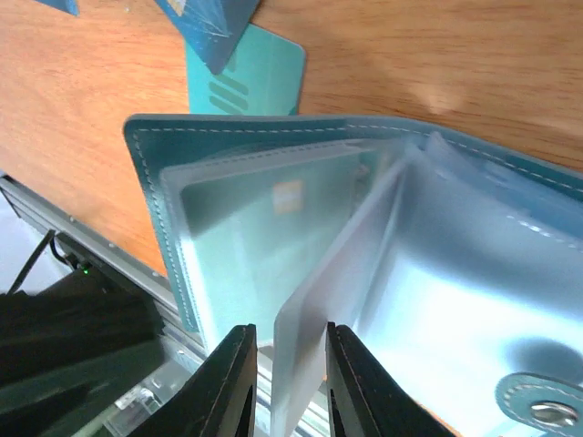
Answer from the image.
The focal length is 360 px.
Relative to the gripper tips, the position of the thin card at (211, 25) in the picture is higher.
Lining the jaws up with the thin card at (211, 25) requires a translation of 3 cm to the left and 8 cm up.
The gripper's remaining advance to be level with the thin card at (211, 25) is 7 cm.
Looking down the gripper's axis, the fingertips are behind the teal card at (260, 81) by 6 cm.
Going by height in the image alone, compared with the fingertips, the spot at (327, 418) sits lower.
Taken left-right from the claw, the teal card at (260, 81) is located 1 cm to the left.
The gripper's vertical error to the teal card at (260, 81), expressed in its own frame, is 6 cm up.
